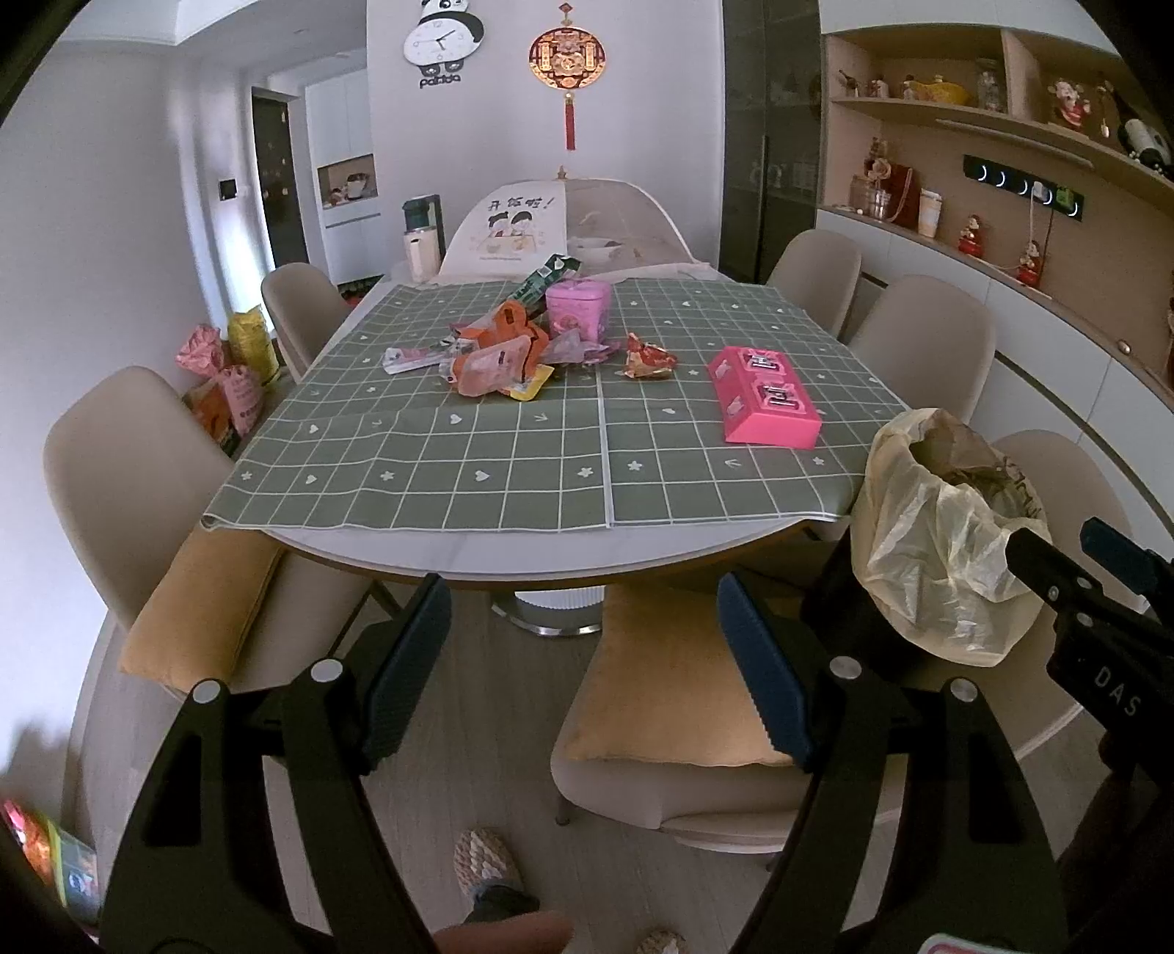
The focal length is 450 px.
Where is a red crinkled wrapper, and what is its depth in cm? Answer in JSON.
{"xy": [648, 360], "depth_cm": 56.0}
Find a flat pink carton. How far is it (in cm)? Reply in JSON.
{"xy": [764, 401], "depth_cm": 44.0}
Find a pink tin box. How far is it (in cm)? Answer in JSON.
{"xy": [578, 309], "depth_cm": 57.9}
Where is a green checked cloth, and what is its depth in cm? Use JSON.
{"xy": [470, 470], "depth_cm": 42.5}
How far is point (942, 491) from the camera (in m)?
0.29
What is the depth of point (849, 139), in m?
1.15
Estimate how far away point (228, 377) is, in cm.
175.9
